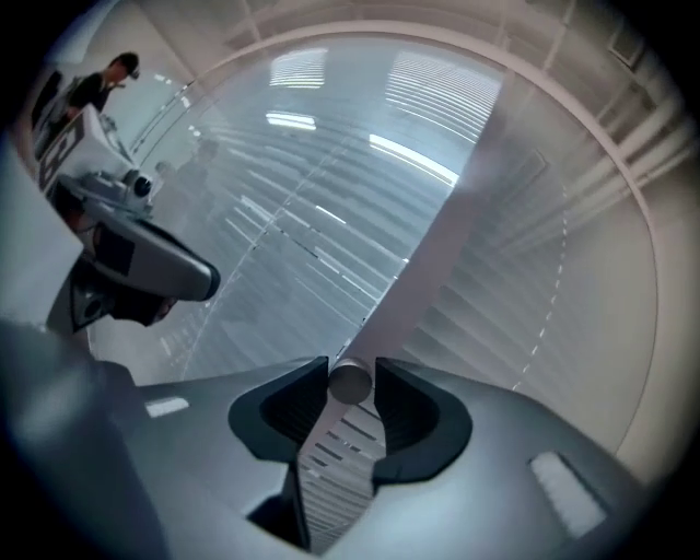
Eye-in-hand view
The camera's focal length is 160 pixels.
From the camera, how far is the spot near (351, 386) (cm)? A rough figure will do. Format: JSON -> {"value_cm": 11}
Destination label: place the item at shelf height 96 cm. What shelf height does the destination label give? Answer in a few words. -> 96 cm
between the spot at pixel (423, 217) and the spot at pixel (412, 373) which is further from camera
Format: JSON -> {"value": "spot at pixel (423, 217)"}
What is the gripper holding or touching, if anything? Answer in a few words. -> A grey object with a round end
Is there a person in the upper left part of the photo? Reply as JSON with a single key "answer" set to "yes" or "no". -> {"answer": "yes"}
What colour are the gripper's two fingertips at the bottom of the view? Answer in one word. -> Black
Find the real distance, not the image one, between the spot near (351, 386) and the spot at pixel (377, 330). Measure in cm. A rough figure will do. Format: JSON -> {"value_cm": 5}
